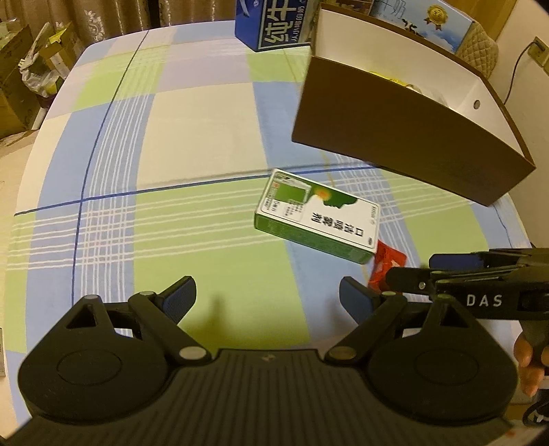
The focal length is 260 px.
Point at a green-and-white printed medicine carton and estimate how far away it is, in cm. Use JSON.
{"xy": [307, 212], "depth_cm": 22.6}
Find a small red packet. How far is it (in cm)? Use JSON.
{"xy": [387, 257], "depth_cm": 21.7}
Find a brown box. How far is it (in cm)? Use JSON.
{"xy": [466, 148], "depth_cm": 22.5}
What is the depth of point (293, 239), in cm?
23.9
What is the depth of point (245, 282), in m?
0.222
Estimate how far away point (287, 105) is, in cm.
33.2
